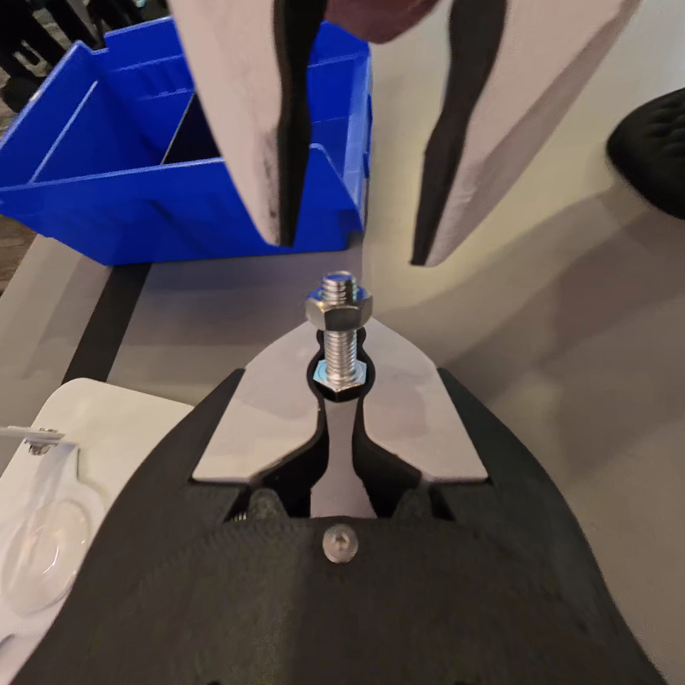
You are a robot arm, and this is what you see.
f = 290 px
### What's the distance to the spot at pixel <211, 396> from the camera position?
8.3 cm.

### What's the distance to the spot at pixel <288, 243> from the camera position?
6.2 cm.

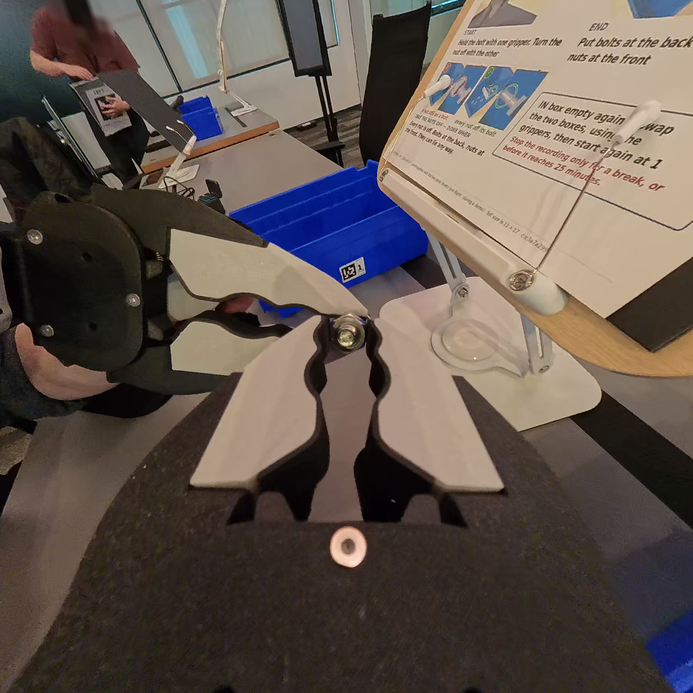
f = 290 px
### What's the distance to the spot at pixel <130, 492> from the camera position?
6.0 cm.

### What's the distance to the spot at pixel <188, 26> from the camera position?
342.4 cm.

